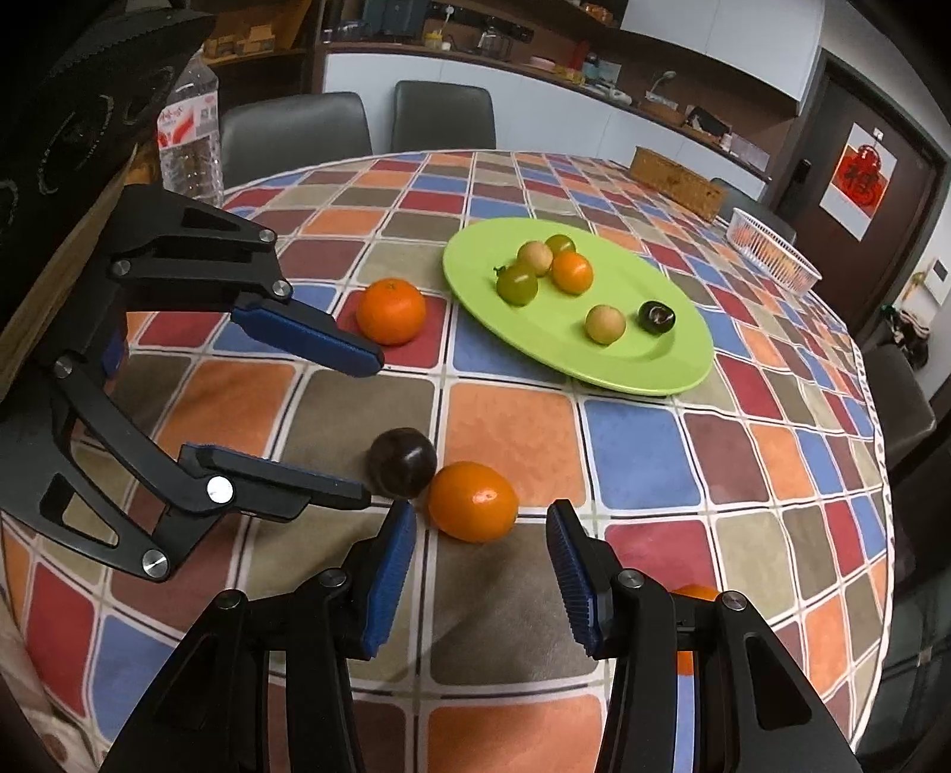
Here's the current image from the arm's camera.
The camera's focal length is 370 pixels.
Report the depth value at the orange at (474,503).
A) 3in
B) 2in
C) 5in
C) 5in
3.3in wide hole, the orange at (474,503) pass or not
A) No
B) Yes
B) Yes
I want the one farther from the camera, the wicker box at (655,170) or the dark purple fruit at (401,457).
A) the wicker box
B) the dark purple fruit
A) the wicker box
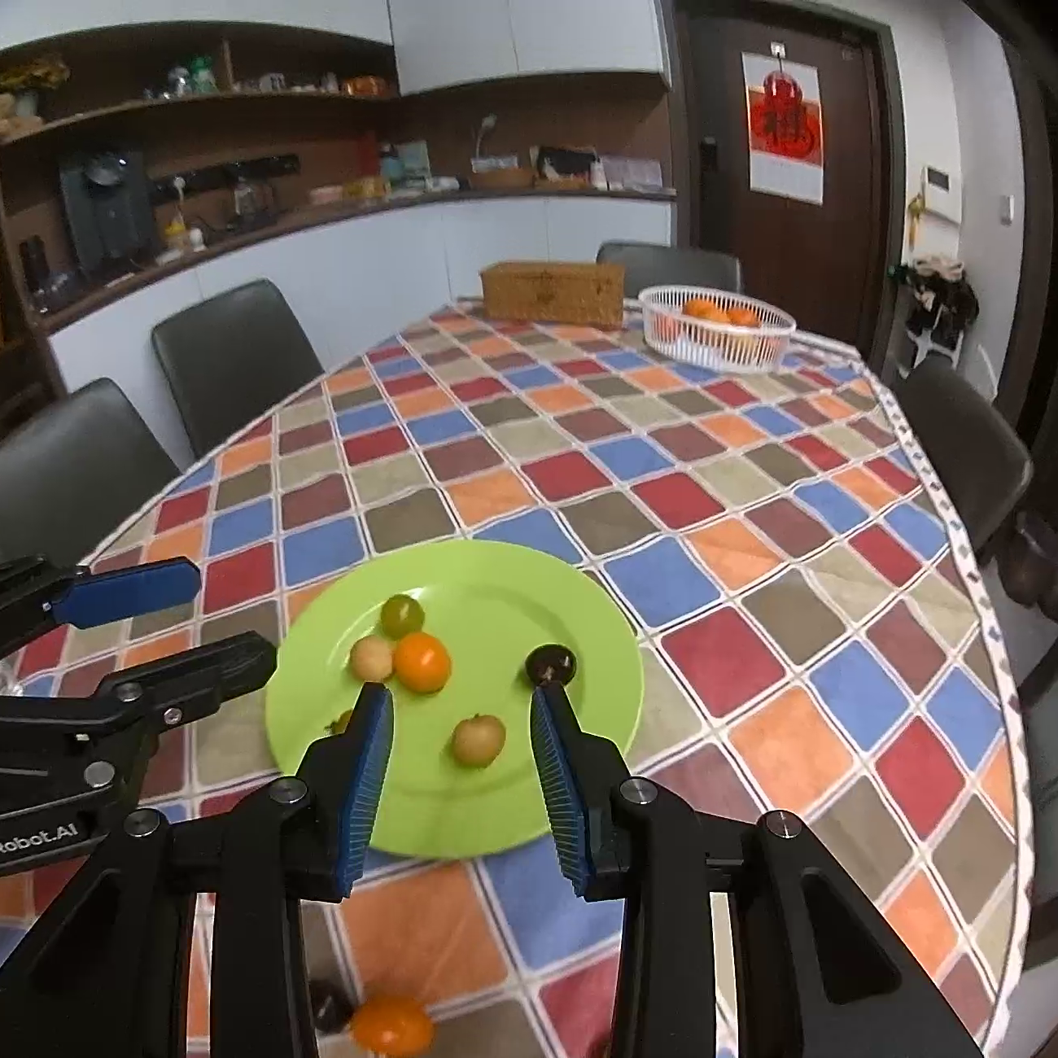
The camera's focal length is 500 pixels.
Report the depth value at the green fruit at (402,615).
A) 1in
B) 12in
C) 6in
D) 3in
B) 12in
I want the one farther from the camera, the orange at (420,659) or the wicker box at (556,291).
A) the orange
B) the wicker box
B) the wicker box
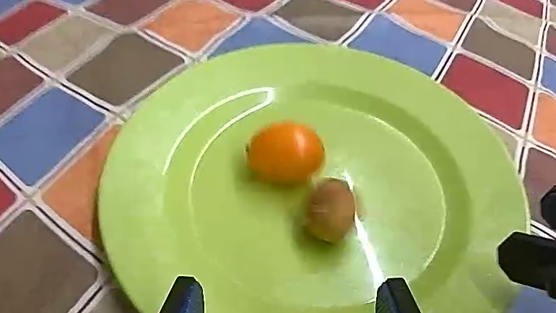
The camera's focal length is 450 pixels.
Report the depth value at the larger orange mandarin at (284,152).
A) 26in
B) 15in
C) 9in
C) 9in
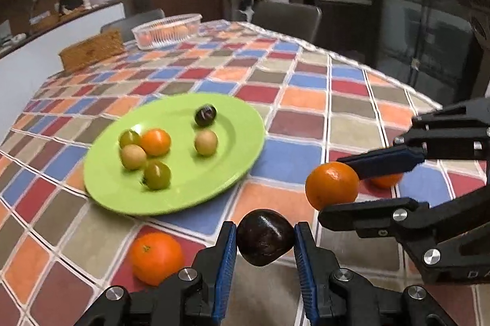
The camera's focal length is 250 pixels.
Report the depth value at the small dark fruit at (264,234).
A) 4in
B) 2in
A) 4in
